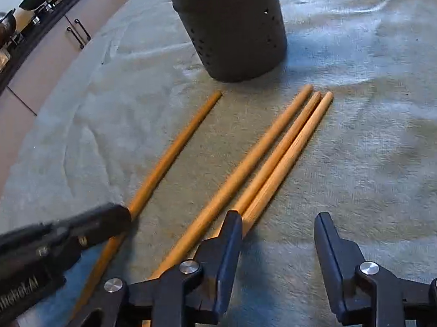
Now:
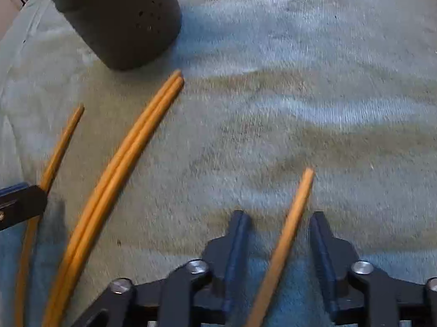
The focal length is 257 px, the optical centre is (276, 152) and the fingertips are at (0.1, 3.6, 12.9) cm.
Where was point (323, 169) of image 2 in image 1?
out of view
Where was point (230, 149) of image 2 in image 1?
[359, 142]
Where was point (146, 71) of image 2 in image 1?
[259, 82]
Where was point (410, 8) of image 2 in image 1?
out of view
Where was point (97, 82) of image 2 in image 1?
[205, 92]
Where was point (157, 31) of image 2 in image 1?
[274, 45]
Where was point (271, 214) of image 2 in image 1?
[404, 195]
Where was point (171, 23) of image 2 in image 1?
[281, 43]
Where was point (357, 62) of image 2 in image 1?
out of view
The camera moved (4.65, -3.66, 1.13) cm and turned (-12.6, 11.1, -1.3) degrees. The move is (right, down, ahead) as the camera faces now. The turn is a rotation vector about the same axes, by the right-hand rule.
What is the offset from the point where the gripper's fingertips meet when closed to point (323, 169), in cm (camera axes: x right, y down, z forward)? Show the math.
In image 1: out of view, so can't triangulate
Depth by eye ≈ 13.5 cm
Right of the camera = (x − centre x) × depth ÷ focal length = (323 − 276) × 13.5 ÷ 257 = 2.5 cm
Down from the camera = (y − centre y) × depth ÷ focal length = (169 − 152) × 13.5 ÷ 257 = 0.9 cm
Offset = (right, down, depth) − fingertips = (2.5, 0.9, 13.5) − (0.1, 3.6, 12.9) = (2.4, -2.7, 0.6) cm
If I closed now, would that point be between the fingertips? no
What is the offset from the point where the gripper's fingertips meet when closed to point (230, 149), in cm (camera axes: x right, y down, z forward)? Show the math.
In image 1: (359, 142)
Lens distortion: small
Without the rotation = (359, 142) rotated by (12.6, -11.1, 1.3) degrees = (309, 87)
Shift in x = 309 − 230 = 79 px
Pixels from centre = 309 − 276 = 33 px
Depth = (focal length × move right − pixels from centre × move ahead) ÷ shift = (257 × 4.65 − 33 × 1.13) ÷ 79 = (1195.05 − 37.29) ÷ 79 = 1157.76 ÷ 79 = 14.7 cm
Right of the camera = (x − centre x) × depth ÷ focal length = (230 − 276) × 14.7 ÷ 257 = -2.6 cm
Down from the camera = (y − centre y) × depth ÷ focal length = (149 − 152) × 14.7 ÷ 257 = -0.2 cm
Offset = (right, down, depth) − fingertips = (-2.6, -0.2, 14.7) − (0.1, 3.6, 12.9) = (-2.7, -3.8, 1.8) cm
If I closed now, would that point be between the fingertips? no
